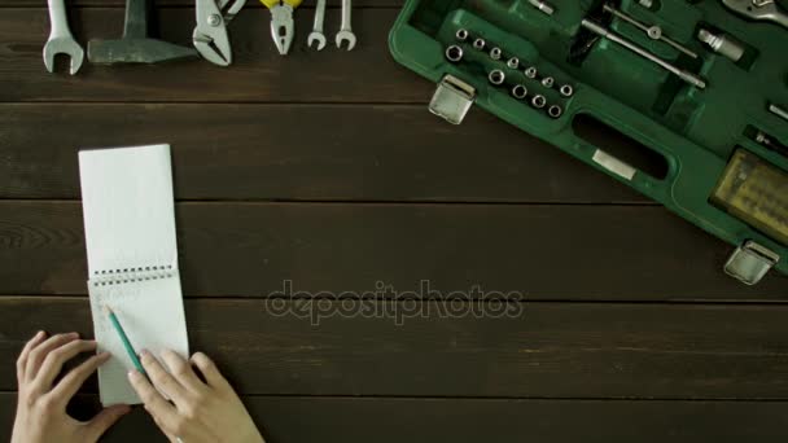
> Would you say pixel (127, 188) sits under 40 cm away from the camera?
No.
